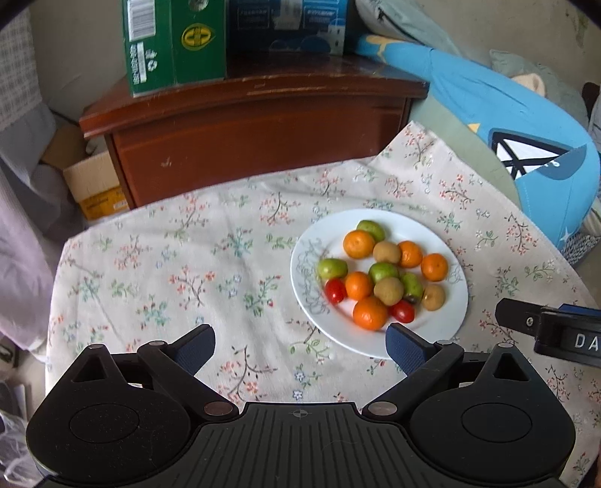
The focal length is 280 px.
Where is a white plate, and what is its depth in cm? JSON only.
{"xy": [320, 241], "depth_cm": 33.0}
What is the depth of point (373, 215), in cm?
36.2
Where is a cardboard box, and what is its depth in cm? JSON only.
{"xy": [174, 41], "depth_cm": 20.8}
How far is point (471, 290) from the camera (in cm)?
30.1
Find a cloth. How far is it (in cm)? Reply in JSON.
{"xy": [207, 255], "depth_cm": 31.8}
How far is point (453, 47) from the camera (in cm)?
36.8
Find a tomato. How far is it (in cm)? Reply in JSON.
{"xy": [334, 290], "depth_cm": 27.5}
